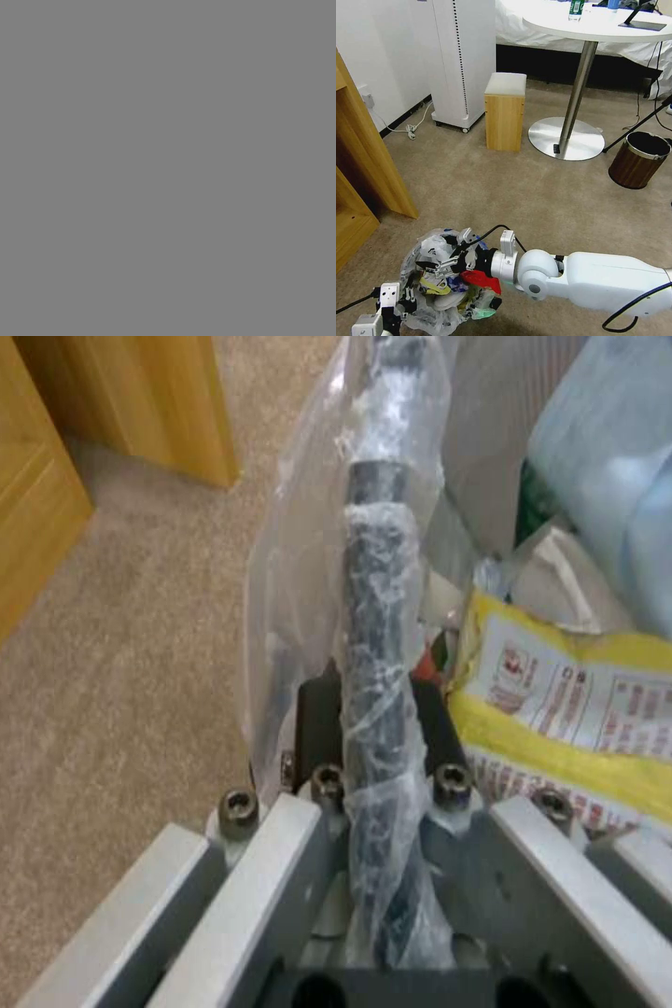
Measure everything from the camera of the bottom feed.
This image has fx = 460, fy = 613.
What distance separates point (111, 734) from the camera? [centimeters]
It's roughly 42.8 centimeters from the lens.
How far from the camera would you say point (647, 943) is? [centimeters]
6.4 centimeters, roughly.
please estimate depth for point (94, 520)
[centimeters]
About 54.6 centimeters.
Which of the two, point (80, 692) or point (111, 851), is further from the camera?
I think point (80, 692).
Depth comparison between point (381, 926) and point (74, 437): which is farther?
Point (74, 437), I'd say.
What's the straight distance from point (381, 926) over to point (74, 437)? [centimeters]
Just about 69.7 centimeters.
